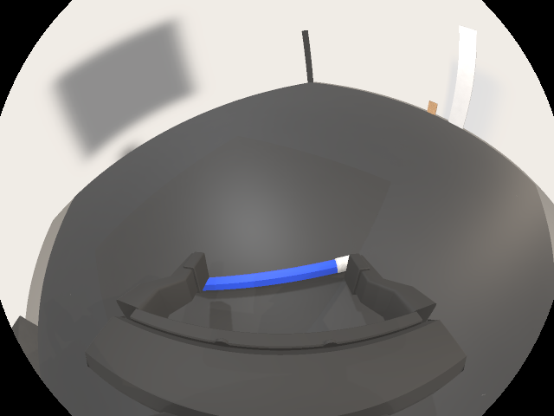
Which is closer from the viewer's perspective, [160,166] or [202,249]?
[202,249]

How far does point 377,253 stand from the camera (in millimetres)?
116

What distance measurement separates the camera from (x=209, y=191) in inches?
7.60

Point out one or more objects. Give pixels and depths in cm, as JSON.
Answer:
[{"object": "pencil", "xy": [278, 276], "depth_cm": 10.8}]

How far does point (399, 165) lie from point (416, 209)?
71 millimetres

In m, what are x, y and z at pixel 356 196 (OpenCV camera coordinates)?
(0.073, -0.011, 0.157)

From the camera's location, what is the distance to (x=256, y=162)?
21.9 centimetres

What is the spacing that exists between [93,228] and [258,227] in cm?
29.2

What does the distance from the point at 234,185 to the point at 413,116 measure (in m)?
0.42

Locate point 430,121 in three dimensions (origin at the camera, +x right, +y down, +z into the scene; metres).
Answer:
(0.355, -0.199, 0.279)

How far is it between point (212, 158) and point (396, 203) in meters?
0.24

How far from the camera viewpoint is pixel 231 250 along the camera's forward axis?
13.7cm

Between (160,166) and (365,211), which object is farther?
(160,166)

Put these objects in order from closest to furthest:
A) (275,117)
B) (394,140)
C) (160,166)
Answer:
1. (394,140)
2. (160,166)
3. (275,117)

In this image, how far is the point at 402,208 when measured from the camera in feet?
0.46

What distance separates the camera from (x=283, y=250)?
131mm

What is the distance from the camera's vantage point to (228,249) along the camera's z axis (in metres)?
0.14

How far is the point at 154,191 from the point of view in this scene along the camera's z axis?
0.22 metres
